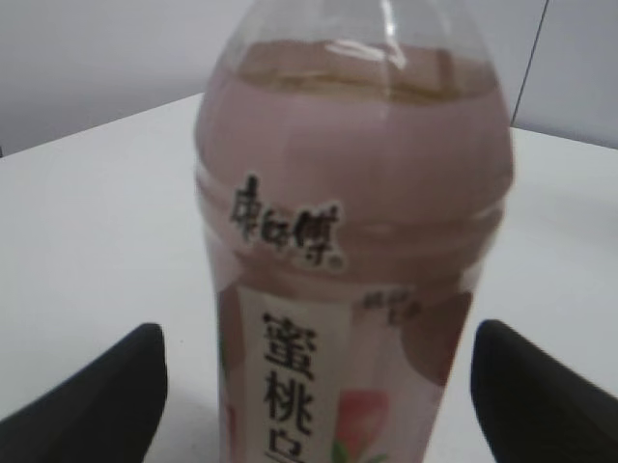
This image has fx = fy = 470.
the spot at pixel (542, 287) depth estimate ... 12.7 inches.
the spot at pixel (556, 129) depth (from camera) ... 24.5 inches.
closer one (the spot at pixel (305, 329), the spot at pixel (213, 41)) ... The spot at pixel (305, 329).
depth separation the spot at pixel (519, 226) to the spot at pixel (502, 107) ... 9.8 inches.
